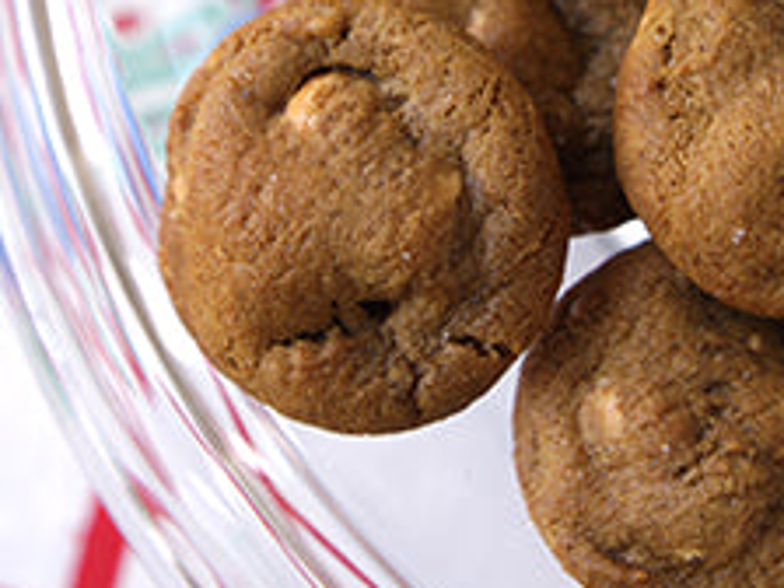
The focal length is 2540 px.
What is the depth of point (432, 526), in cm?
31.6
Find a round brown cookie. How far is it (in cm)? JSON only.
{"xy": [358, 215], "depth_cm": 28.0}
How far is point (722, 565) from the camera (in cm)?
28.9
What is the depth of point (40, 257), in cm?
31.6
